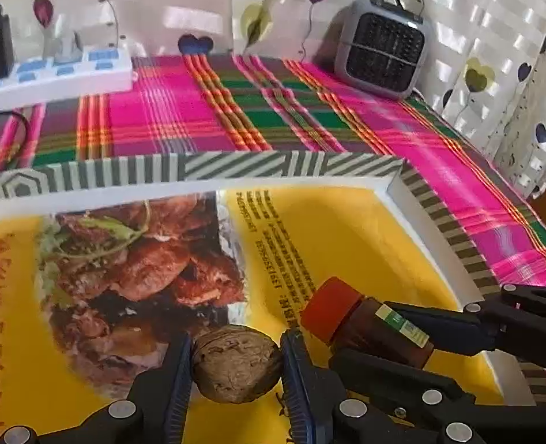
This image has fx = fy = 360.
Pixel 63,292 closer than 33 cm to the lens? Yes or no?
yes

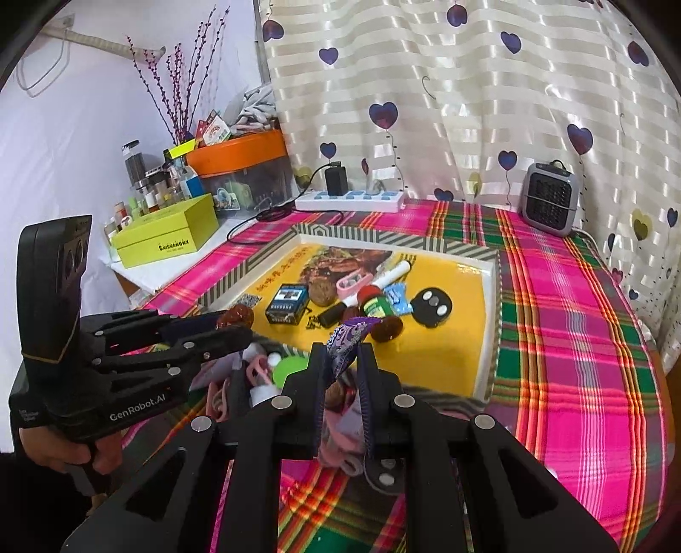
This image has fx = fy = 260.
Pixel 180,141 closer than 100 cm to the lens? Yes or no?
yes

